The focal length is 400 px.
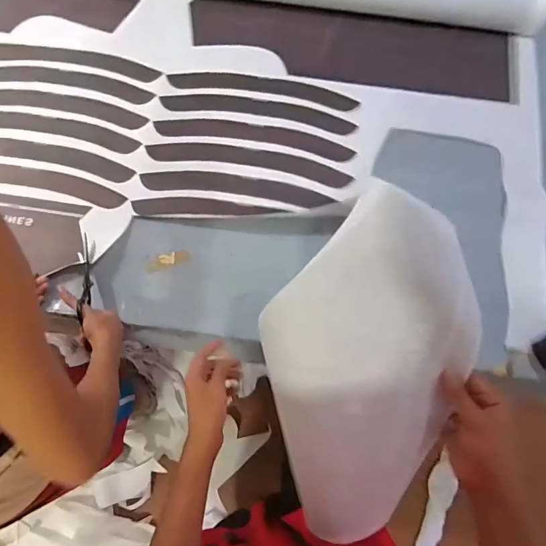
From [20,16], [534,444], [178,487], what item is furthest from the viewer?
[534,444]

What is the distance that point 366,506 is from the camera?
488 millimetres

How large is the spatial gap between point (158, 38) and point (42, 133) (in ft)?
1.250

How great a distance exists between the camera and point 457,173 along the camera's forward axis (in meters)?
0.878

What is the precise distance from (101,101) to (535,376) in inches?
42.32

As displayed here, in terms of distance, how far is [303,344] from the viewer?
434 mm

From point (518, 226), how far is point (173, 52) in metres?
0.889

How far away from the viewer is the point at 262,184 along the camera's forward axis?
2.881 ft

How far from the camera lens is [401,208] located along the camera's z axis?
16.03 inches

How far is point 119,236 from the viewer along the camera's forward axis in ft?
2.636

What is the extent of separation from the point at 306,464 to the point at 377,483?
0.088m

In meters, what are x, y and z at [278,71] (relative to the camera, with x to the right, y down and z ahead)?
(0.007, -0.466, 1.007)

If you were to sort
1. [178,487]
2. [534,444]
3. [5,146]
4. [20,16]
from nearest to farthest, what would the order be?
[178,487], [5,146], [20,16], [534,444]

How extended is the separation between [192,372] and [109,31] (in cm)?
98.0

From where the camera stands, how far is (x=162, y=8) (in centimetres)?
109.4

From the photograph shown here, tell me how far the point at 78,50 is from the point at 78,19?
0.106 meters

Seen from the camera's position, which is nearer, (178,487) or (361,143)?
(178,487)

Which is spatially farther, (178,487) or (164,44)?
(164,44)

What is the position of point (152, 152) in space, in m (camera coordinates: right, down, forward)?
(-0.270, -0.263, 0.901)

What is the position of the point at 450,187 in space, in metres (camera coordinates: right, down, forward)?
(0.358, -0.169, 0.884)

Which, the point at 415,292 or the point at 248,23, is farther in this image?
the point at 248,23

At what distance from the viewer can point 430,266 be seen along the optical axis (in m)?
0.413

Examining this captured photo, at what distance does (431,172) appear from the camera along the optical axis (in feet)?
2.971
